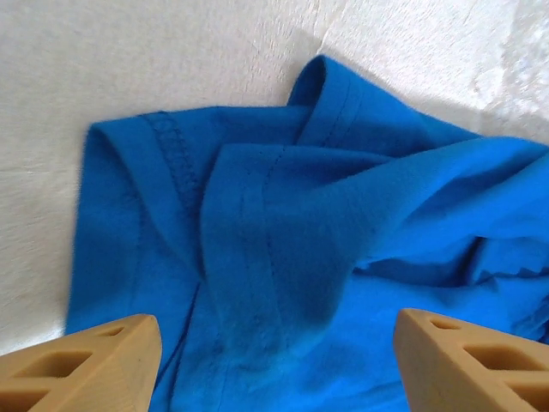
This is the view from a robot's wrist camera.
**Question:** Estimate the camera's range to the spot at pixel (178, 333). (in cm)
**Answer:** 11.4 cm

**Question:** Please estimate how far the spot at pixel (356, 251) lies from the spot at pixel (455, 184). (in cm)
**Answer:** 6.9 cm

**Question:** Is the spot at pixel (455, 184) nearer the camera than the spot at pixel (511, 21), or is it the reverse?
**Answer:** The spot at pixel (455, 184)

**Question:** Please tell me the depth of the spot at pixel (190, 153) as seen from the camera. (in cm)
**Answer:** 9.9 cm

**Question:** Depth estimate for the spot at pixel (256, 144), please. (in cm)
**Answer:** 10.8 cm

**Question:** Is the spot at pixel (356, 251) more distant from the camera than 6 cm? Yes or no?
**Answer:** Yes

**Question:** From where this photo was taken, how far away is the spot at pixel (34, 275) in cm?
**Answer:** 9.2 cm

